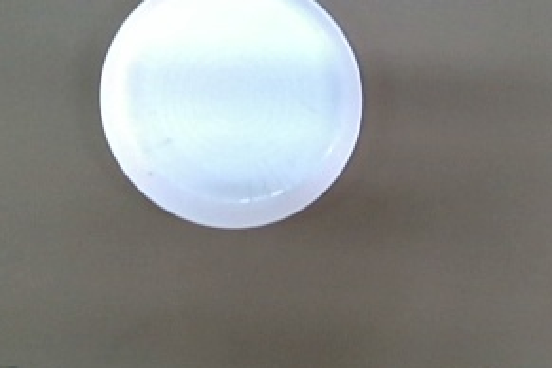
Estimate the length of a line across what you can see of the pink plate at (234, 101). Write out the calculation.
Real span ≈ 18.6 cm
Edge pixels: (99, 99), (363, 99)
Span in the image = 363 - 99 = 264 px
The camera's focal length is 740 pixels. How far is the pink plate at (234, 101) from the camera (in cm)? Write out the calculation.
Distance from the camera = focal length × real span / span in the image = 740 × 18.6 / 264 = 52.1 cm
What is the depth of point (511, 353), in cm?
57.7
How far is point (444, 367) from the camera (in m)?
0.580
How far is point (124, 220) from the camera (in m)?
0.557
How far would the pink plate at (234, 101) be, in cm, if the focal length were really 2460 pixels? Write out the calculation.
Distance from the camera = focal length × real span / span in the image = 2460 × 18.6 / 264 = 173.3 cm
